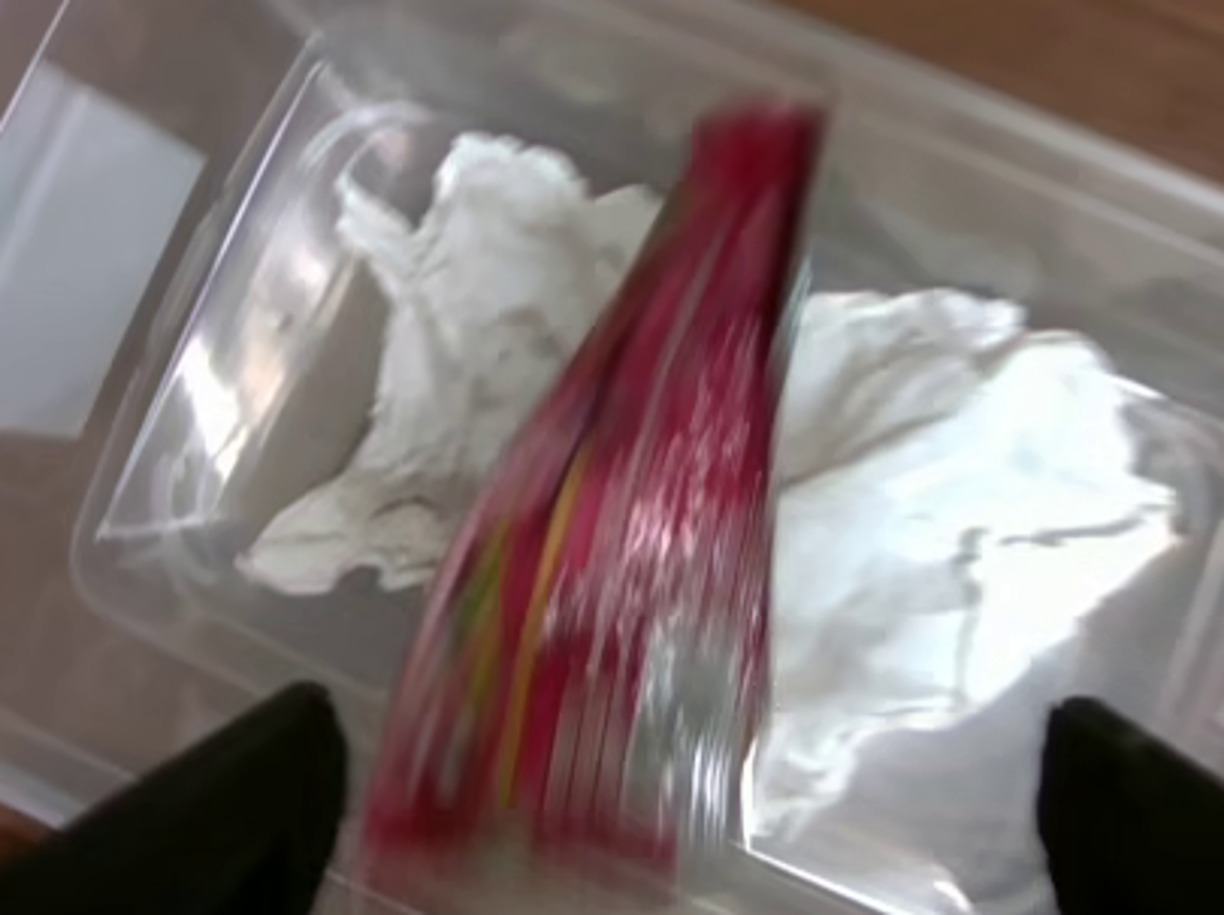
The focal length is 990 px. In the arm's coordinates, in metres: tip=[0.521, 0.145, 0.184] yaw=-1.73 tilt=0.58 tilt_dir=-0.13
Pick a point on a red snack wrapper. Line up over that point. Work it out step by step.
Red snack wrapper: at (630, 508)
Spot straight below the gripper: (703, 589)
Error right in the picture: about -0.012 m
Error up in the picture: about 0.022 m
Picture right, in the arm's axes = (cos(yaw), sin(yaw)) = (cos(-1.73), sin(-1.73)) = (-0.159, -0.987)
Picture up, in the arm's axes = (-sin(yaw), cos(yaw)) = (0.987, -0.159)
Move = error right * picture right + error up * picture up = -0.012 * (-0.159, -0.987) + 0.022 * (0.987, -0.159) = (0.024, 0.008) m
Target = tip + move = (0.521, 0.145) + (0.024, 0.008) = (0.545, 0.153) m
Length of the move = sqrt(0.024^2 + 0.008^2) = 0.025 m
Already lined up (within 0.02 m)? 0.025 >= 0.02, so no
